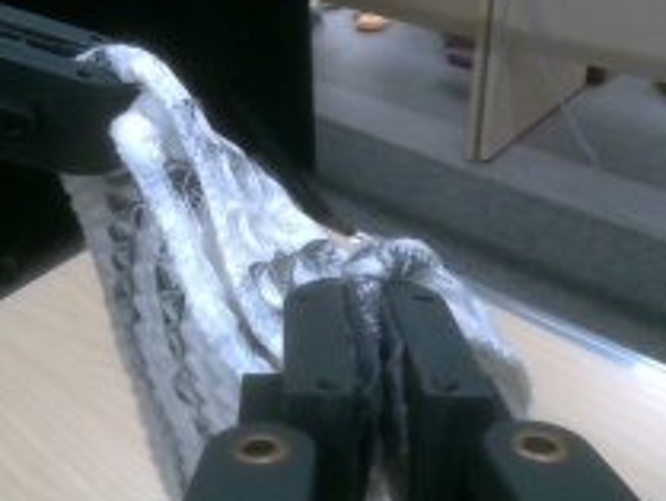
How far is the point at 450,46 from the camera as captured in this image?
8.084 ft

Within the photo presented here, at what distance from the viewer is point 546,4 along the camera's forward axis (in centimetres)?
162.3

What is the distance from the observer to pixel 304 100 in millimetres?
1472

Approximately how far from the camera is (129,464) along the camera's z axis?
0.449 metres

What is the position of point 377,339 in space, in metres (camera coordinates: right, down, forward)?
(0.006, 0.012, 0.095)

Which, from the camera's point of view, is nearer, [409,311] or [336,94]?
[409,311]

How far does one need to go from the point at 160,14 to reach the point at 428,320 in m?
1.318

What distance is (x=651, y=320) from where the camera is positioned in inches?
54.93

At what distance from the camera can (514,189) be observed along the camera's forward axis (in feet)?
5.802

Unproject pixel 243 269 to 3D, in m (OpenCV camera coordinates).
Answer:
(-0.014, 0.003, 0.107)

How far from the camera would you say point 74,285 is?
1.963ft

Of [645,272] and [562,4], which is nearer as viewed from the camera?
[645,272]

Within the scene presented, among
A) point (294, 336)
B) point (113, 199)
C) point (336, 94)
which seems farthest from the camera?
point (336, 94)

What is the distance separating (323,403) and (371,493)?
2.0 centimetres

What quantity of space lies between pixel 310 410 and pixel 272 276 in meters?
0.034

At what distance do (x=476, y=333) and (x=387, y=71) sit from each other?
232.7 centimetres

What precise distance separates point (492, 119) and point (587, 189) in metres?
0.298

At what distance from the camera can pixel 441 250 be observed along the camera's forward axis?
5.229 ft

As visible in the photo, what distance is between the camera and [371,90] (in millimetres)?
2250

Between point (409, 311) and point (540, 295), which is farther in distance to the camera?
point (540, 295)

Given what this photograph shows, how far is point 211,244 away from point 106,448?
1.306ft

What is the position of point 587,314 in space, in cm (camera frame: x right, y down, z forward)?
(50.8, 12.9, 141.4)

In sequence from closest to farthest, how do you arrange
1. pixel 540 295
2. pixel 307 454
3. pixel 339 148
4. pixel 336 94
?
pixel 307 454 → pixel 540 295 → pixel 339 148 → pixel 336 94
